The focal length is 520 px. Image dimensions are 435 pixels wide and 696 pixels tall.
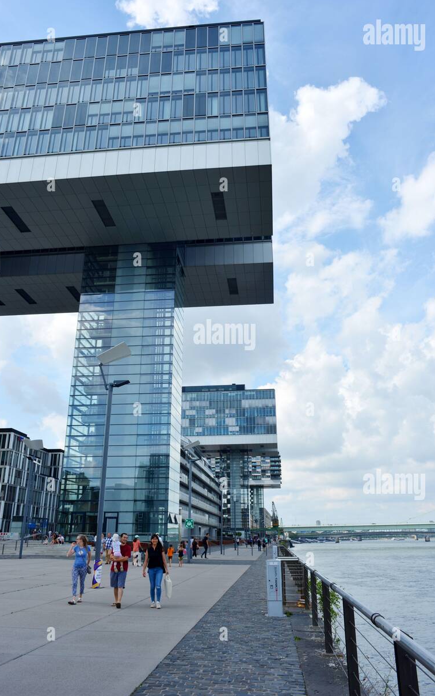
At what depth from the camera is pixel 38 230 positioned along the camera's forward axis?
154ft

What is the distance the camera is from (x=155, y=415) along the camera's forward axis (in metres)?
40.5

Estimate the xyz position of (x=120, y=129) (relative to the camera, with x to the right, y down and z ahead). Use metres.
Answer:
(-7.99, -17.95, 43.17)

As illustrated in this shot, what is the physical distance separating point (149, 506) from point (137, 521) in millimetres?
1418

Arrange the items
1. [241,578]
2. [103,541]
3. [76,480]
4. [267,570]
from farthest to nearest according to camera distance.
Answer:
[76,480] → [103,541] → [241,578] → [267,570]

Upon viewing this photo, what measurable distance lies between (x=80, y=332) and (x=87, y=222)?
32.1 feet

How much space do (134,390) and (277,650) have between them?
34389 millimetres

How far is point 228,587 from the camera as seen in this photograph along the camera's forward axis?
17.6m

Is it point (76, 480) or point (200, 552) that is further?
point (200, 552)

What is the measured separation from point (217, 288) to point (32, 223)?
60.3 ft

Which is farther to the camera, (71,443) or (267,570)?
(71,443)

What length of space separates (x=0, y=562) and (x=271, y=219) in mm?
33069

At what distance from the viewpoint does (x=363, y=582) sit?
3458cm

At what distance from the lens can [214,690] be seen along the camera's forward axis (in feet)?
18.0

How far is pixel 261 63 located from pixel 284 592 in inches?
1692

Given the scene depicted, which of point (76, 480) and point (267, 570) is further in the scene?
point (76, 480)

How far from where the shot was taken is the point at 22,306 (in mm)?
58447

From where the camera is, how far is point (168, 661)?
22.4ft

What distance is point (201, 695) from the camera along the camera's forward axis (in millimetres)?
5286

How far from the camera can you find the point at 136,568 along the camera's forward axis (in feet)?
84.1

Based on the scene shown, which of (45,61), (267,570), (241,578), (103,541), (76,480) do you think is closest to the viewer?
(267,570)

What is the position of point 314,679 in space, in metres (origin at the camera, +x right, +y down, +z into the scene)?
(1.17, 3.98, 6.09)

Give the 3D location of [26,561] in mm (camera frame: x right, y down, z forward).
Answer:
(-10136, 11299, 27172)
